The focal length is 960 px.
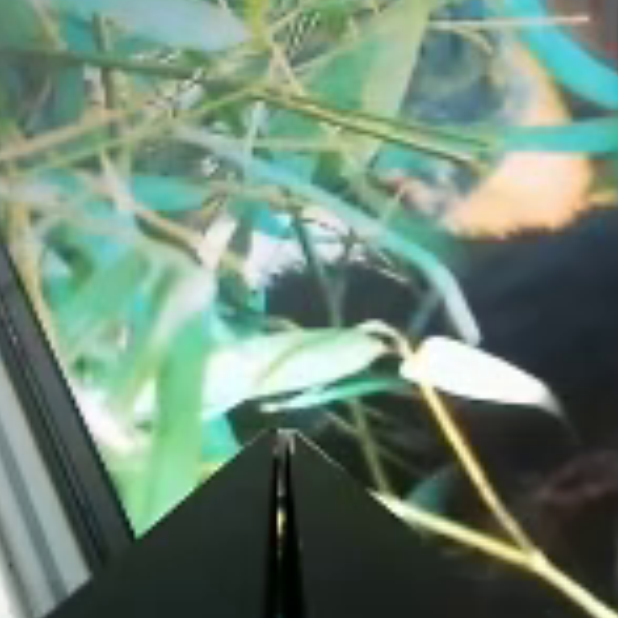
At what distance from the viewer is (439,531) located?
467mm

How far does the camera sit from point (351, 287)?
0.560 metres

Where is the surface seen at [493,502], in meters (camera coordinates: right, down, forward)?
(0.090, 0.094, 0.468)

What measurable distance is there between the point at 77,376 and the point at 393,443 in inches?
8.06

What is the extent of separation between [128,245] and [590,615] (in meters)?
0.362

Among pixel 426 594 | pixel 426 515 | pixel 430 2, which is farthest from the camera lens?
pixel 430 2

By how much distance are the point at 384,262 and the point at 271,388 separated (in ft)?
0.327

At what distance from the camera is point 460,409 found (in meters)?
0.500

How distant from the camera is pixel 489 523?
0.463 metres

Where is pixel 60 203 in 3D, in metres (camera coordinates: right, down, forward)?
(-0.171, -0.073, 0.666)

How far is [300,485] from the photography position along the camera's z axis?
0.440 ft

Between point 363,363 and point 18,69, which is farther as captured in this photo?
point 18,69

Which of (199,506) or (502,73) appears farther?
(502,73)

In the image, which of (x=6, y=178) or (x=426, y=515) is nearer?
(x=426, y=515)

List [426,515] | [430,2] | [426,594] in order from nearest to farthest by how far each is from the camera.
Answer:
1. [426,594]
2. [426,515]
3. [430,2]

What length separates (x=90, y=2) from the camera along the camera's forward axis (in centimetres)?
77.5

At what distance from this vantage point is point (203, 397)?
54.9 cm

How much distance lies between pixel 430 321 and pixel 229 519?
41.6 centimetres

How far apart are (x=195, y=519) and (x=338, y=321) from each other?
0.426 m

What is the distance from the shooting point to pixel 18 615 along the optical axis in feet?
1.666

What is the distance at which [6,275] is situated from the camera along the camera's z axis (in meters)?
0.647

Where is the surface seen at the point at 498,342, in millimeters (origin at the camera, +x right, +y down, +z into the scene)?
(100, 18, 515)

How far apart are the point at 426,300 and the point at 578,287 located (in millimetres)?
81
